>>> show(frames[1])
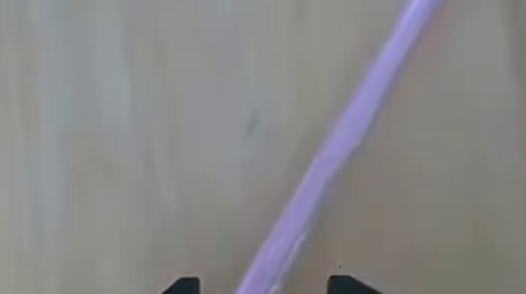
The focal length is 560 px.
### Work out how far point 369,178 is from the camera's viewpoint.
Approx. 0.136 meters.

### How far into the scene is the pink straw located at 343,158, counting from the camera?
Approx. 0.137 meters.

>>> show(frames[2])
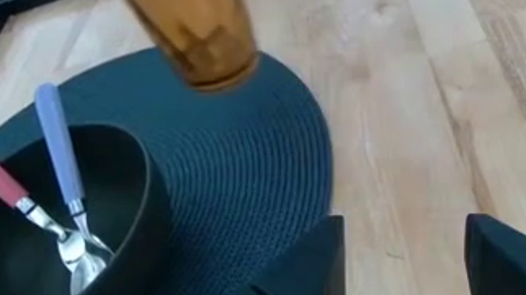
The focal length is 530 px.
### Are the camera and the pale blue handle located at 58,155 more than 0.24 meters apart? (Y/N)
Y.

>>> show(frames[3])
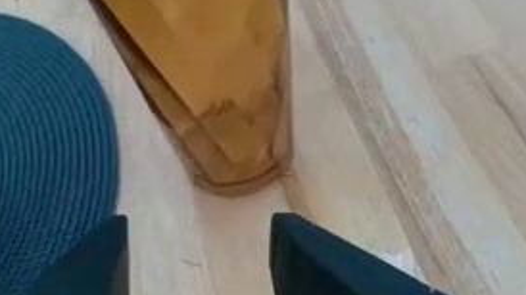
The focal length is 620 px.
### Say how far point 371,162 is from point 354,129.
Approx. 0.023 meters.

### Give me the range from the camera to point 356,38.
Approx. 0.382 meters.

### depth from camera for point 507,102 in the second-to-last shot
Approx. 0.330 meters.

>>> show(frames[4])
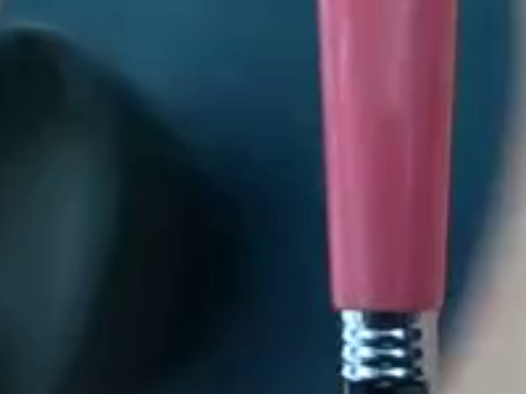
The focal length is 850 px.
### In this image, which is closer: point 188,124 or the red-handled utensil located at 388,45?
The red-handled utensil located at 388,45.

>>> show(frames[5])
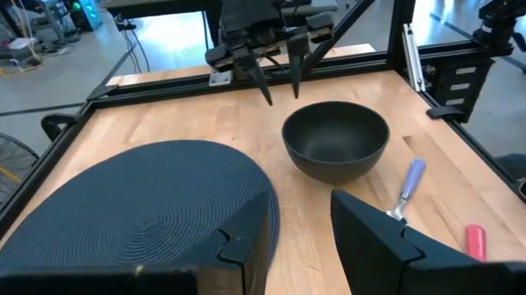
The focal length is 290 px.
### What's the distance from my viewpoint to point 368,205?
Approx. 0.089 meters.

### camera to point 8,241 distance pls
Approx. 0.411 meters.

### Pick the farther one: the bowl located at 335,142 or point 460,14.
Point 460,14.

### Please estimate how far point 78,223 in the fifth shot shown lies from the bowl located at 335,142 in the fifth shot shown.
Approx. 0.399 meters.

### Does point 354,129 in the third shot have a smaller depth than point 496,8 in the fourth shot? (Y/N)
N.

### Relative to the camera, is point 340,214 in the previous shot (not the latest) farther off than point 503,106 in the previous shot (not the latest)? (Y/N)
N.

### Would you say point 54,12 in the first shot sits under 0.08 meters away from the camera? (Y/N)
N.

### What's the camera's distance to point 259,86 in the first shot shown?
Approx. 0.140 meters.

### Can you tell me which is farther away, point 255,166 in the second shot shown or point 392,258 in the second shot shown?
Point 255,166 in the second shot shown.

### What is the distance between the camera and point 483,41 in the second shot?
Approx. 0.372 meters.

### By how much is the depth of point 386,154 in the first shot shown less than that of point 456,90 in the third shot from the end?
0.214 meters.

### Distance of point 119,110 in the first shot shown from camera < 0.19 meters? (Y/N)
Y.

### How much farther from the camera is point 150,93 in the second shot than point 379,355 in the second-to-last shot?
0.389 meters.

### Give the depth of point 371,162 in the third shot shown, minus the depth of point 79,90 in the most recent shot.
-2.494 meters.

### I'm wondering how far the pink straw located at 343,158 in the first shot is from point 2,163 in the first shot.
Approx. 0.090 meters.

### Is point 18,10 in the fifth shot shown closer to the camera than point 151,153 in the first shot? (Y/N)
N.

